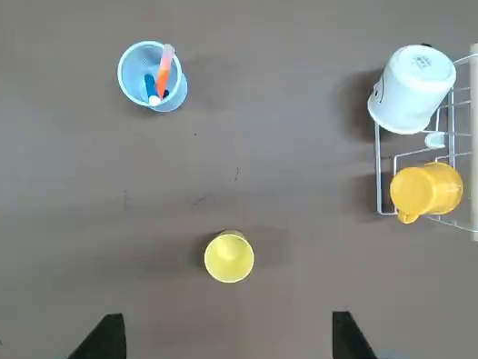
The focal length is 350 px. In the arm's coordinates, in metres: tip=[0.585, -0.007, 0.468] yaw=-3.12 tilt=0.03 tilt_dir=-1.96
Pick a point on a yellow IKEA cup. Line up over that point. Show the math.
Yellow IKEA cup: at (430, 189)
Going straight down, the gripper lands at: (244, 198)
Offset right in the picture ~ 0.245 m
Offset up in the picture ~ 0.028 m
Picture right, in the arm's axes = (cos(yaw), sin(yaw)) = (cos(-3.12), sin(-3.12)) = (-1.000, -0.022)
Picture up, in the arm's axes = (-sin(yaw), cos(yaw)) = (0.022, -1.000)
Move = offset right * picture right + offset up * picture up = 0.245 * (-1.000, -0.022) + 0.028 * (0.022, -1.000) = (-0.244, -0.033) m
Target = tip + move = (0.585, -0.007) + (-0.244, -0.033) = (0.341, -0.040) m
Distance to move = sqrt((-0.244)**2 + (-0.033)**2) = 0.246 m
Lined up before moving (within 0.02 m)? 0.246 >= 0.02, so no
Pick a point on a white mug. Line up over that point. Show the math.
White mug: at (418, 75)
Going straight down, the gripper lands at: (244, 198)
Offset right in the picture ~ 0.225 m
Offset up in the picture ~ 0.173 m
Picture right, in the arm's axes = (cos(yaw), sin(yaw)) = (cos(-3.12), sin(-3.12)) = (-1.000, -0.022)
Picture up, in the arm's axes = (-sin(yaw), cos(yaw)) = (0.022, -1.000)
Move = offset right * picture right + offset up * picture up = 0.225 * (-1.000, -0.022) + 0.173 * (0.022, -1.000) = (-0.221, -0.178) m
Target = tip + move = (0.585, -0.007) + (-0.221, -0.178) = (0.364, -0.185) m
Distance to move = sqrt((-0.221)**2 + (-0.178)**2) = 0.284 m
Lined up before moving (within 0.02 m)? 0.284 >= 0.02, so no
